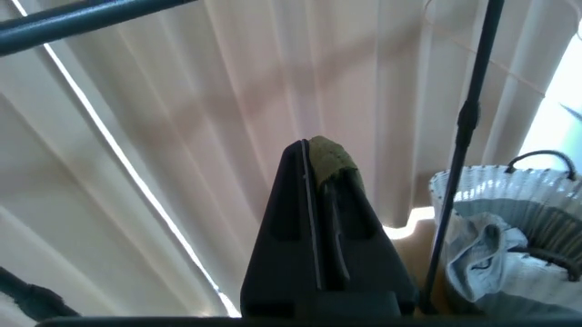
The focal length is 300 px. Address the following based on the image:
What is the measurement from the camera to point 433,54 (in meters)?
0.79

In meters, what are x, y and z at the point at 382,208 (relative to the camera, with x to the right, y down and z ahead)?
(0.366, 0.175, 1.123)

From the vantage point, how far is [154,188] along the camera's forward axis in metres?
0.66

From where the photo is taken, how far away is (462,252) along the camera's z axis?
26.45 inches

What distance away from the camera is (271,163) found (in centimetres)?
80.9

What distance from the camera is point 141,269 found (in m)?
0.85

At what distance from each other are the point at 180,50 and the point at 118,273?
0.63 meters

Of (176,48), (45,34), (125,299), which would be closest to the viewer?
(45,34)

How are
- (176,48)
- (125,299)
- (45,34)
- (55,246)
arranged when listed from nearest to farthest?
(45,34) < (176,48) < (55,246) < (125,299)

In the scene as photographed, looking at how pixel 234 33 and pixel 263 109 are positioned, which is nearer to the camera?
pixel 234 33

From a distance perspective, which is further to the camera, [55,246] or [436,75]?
[436,75]

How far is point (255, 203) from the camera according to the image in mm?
828

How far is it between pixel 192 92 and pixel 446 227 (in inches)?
26.04

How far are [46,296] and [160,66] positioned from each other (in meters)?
0.40

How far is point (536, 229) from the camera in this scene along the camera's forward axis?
0.91 m

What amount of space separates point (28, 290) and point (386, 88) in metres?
0.81

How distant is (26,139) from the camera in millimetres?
547

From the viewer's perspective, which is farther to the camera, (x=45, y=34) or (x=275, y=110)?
(x=275, y=110)

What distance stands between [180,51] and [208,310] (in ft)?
2.86

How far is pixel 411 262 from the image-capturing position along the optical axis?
112.9 cm

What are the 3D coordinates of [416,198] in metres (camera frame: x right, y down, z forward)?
(0.518, 0.143, 1.166)

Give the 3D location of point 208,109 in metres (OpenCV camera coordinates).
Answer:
(-0.160, -0.109, 0.607)

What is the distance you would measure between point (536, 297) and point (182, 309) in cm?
103.5
